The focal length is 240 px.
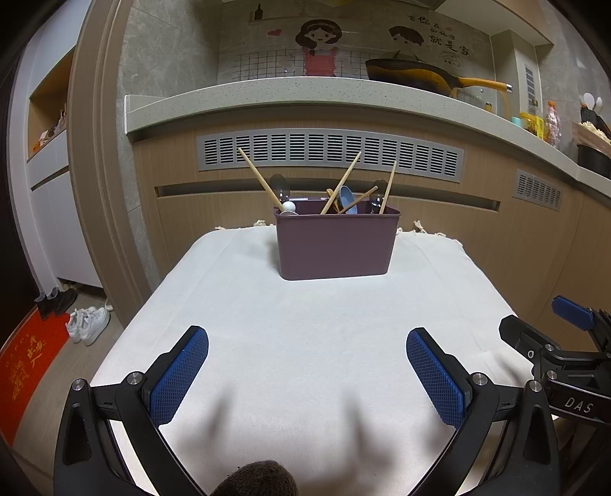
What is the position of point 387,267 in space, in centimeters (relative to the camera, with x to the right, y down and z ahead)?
(13.1, 1.5, 36.6)

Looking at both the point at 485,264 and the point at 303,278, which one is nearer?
the point at 303,278

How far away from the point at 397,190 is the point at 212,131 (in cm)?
41.6

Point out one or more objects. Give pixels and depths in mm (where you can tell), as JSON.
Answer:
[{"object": "wood-panelled kitchen counter", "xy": [344, 108], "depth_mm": 382}, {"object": "light-blue spoon", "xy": [349, 198], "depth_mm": 370}, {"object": "black-and-yellow frying pan", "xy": [416, 76], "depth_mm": 457}, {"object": "red mat", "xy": [29, 366]}, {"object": "white cloth", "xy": [298, 324], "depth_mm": 273}, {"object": "purple rectangular caddy", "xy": [336, 244], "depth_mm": 331}]

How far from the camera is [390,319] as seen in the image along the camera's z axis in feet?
0.917

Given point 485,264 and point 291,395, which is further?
point 485,264

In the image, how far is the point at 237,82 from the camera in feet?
1.120

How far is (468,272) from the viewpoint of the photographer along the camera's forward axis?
1.212 ft

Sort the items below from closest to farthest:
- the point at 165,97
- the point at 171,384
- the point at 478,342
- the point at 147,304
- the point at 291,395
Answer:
the point at 171,384 → the point at 291,395 → the point at 478,342 → the point at 147,304 → the point at 165,97

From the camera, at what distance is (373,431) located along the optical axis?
15.5 centimetres

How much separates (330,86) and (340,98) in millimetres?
29

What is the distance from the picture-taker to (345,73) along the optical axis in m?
0.751

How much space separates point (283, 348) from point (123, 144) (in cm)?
57.1

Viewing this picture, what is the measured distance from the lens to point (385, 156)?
42.2 cm

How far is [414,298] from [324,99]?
37.3 cm

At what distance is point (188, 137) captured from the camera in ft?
1.374

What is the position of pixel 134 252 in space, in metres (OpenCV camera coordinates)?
(-0.440, -0.015, 0.481)

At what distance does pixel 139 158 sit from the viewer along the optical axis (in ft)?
1.434
